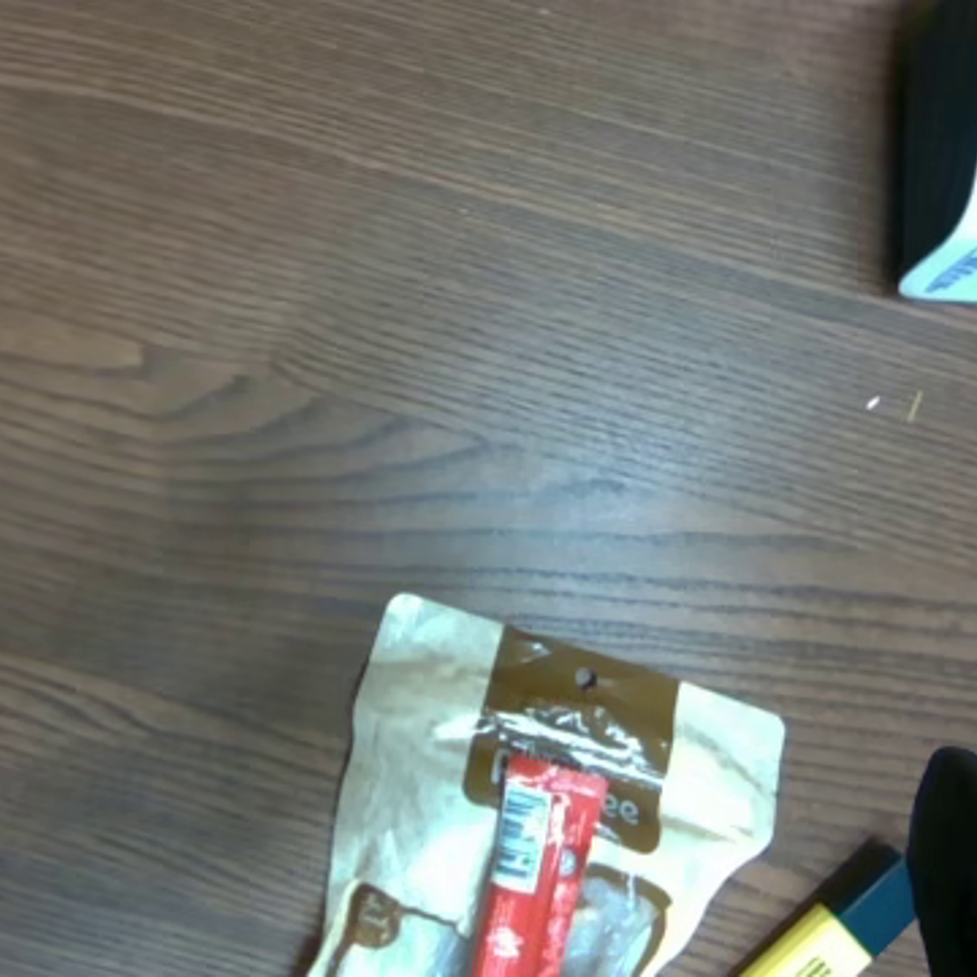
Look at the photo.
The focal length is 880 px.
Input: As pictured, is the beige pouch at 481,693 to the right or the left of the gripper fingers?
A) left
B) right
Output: B
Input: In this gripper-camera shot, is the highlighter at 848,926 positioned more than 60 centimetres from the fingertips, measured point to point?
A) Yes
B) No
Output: B
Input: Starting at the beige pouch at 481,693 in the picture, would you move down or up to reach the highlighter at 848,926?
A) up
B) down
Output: B
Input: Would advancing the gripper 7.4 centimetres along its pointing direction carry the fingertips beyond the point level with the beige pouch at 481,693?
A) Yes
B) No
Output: B
